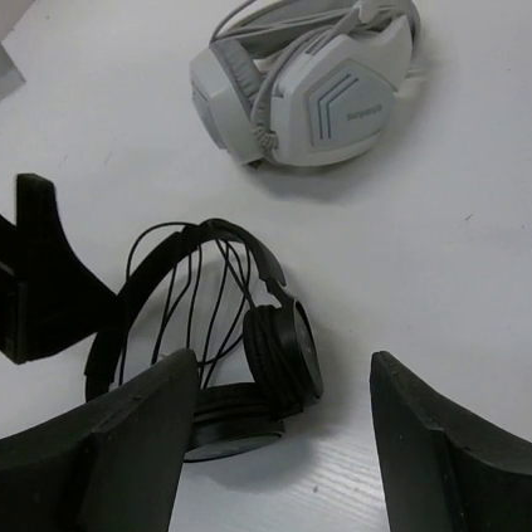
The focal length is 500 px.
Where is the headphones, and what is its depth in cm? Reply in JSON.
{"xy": [316, 110], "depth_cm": 33.8}
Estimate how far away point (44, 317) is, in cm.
27.5
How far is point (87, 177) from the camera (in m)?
0.513
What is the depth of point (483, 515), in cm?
5.6
